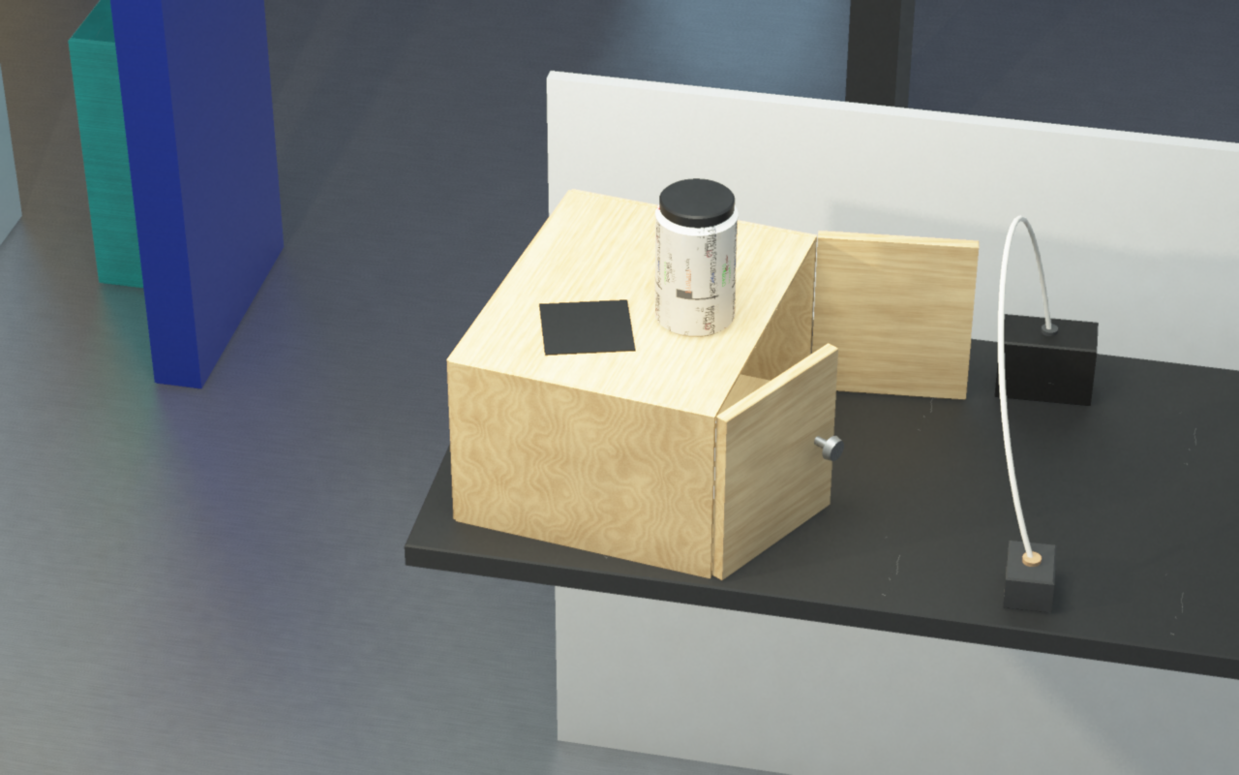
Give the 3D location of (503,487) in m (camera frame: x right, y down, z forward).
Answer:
(-0.124, 0.108, 3.024)

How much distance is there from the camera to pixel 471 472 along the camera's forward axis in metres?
3.028

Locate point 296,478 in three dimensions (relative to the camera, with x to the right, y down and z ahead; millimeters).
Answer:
(-538, 151, 4684)

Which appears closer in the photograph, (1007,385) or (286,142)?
(1007,385)

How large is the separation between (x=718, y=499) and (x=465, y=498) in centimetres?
29.7

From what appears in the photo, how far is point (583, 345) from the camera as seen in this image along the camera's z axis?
2.974 meters

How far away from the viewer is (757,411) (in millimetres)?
2904

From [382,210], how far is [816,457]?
2.467 metres

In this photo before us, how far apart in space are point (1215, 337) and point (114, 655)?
1.779 m

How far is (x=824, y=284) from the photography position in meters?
3.189

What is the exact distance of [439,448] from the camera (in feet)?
15.593

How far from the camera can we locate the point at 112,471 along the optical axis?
15.417 feet

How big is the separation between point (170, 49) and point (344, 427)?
71.7 centimetres

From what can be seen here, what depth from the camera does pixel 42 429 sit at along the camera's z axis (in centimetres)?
479.5

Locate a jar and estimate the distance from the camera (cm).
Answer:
(695, 258), 292.6 cm

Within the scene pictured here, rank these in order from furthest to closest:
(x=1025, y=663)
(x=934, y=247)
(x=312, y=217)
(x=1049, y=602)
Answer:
(x=312, y=217) > (x=1025, y=663) > (x=934, y=247) > (x=1049, y=602)

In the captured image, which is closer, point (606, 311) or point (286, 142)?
point (606, 311)

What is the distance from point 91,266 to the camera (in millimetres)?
5211
